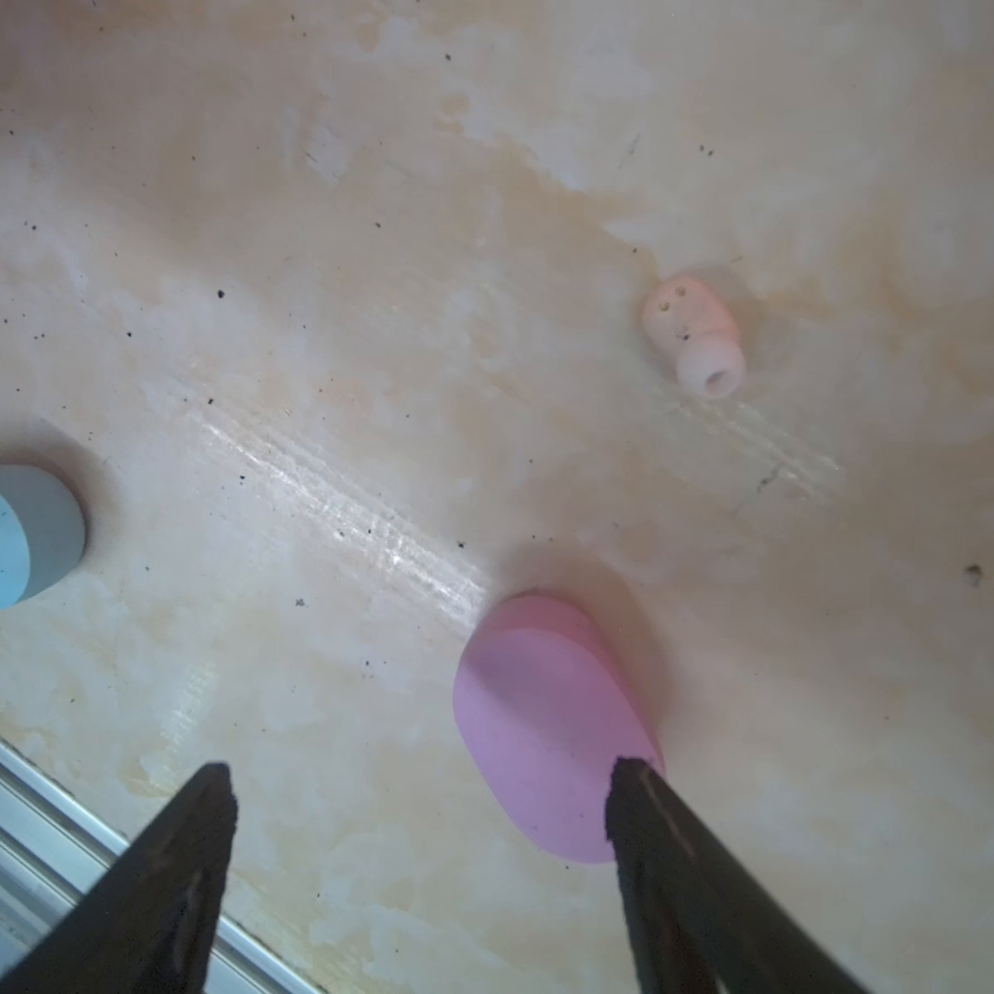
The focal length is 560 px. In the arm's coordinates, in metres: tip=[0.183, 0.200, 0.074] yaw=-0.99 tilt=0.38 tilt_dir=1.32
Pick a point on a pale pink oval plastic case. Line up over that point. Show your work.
Pale pink oval plastic case: at (547, 709)
Going straight down, the gripper lands at: (466, 663)
Gap right in the picture ≈ 0.019 m
Gap up in the picture ≈ -0.007 m
Picture right, in the arm's axes = (cos(yaw), sin(yaw)) = (cos(-0.99), sin(-0.99)) = (0.549, -0.836)
Picture up, in the arm's axes = (-sin(yaw), cos(yaw)) = (0.836, 0.549)
Move = gap right × picture right + gap up × picture up = 0.019 × (0.549, -0.836) + (-0.007) × (0.836, 0.549) = (0.005, -0.020) m
New position = tip + move = (0.183, 0.200) + (0.005, -0.020) = (0.188, 0.180) m
Distance to move = √(0.005² + (-0.020)²) = 0.021 m
Lined up before moving (within 0.02 m)? 0.021 ≥ 0.02, so no
